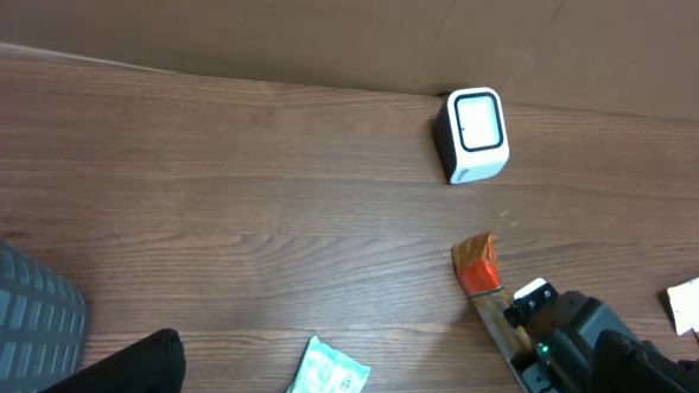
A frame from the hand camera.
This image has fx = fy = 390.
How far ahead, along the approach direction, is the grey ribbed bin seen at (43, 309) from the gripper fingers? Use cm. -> The grey ribbed bin seen at (43, 309): 19.9cm.
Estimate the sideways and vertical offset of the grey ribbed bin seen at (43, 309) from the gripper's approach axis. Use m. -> Go 0.305m to the left and 0.155m down.
